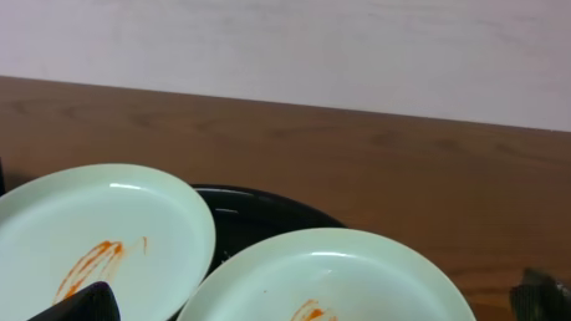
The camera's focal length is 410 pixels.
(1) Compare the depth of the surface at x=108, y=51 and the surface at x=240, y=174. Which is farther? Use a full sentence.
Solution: Between the surface at x=108, y=51 and the surface at x=240, y=174, the one lying at greater depth is the surface at x=108, y=51.
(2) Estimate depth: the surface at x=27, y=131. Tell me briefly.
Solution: The surface at x=27, y=131 is at a depth of 53.3 cm.
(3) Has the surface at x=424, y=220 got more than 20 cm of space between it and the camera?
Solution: yes
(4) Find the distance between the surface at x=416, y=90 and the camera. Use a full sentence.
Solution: The surface at x=416, y=90 appears at a camera distance of 58.8 cm.
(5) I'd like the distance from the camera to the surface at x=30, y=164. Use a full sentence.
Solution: Looking through the camera, the surface at x=30, y=164 is about 46.2 cm away.
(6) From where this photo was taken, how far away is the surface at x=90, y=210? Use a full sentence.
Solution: The distance from the camera to the surface at x=90, y=210 is 35.5 cm.
